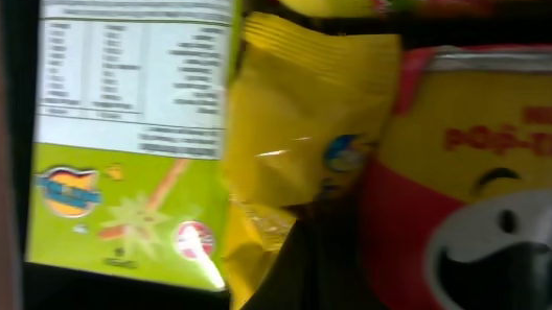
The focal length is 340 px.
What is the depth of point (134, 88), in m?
0.103
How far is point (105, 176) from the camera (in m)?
0.108
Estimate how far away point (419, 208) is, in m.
0.073
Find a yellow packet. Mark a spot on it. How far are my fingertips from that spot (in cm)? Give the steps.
Where the fingertips would meet: pixel (308, 245), depth ≈ 9.5 cm
Yellow packet: pixel (314, 90), depth ≈ 8.4 cm
Forward = object depth - fingertip depth = 8.4 - 9.5 = -1.1 cm
Right of the fingertips ≈ 0.1 cm
Down from the fingertips ≈ -4.2 cm
Total distance = √(forward² + right² + down²) = √((-1.1)² + 0.1² + (-4.2)²) = 4.3 cm
